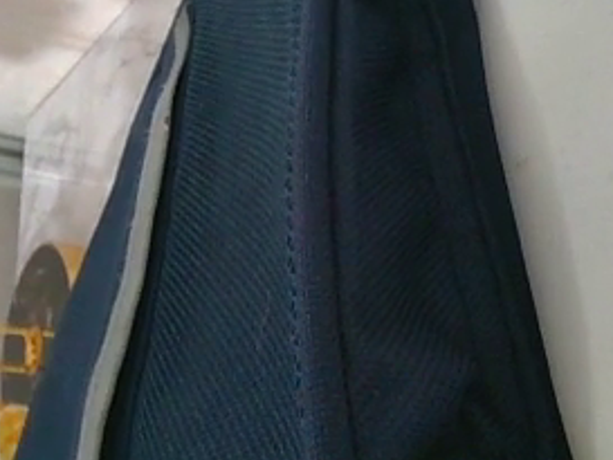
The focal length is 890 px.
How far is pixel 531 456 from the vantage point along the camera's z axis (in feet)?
0.32

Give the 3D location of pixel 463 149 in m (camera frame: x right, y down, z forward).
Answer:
(0.021, -0.011, 0.117)

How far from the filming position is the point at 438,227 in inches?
4.36

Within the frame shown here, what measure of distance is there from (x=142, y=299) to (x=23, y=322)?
0.55 meters

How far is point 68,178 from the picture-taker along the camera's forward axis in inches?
27.29

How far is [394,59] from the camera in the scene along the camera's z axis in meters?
0.12

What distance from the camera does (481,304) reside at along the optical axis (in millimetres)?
105

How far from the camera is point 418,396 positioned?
0.307 feet

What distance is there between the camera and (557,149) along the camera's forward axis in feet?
0.33

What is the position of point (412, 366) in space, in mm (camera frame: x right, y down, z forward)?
(11, 15, 96)

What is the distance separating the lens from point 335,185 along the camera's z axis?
10.5 centimetres

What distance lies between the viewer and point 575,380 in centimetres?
9.3

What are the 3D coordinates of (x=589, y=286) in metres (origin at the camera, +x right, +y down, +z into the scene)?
(0.031, 0.006, 0.095)

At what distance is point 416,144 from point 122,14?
0.57 metres

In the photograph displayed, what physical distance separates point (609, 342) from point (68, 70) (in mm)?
694
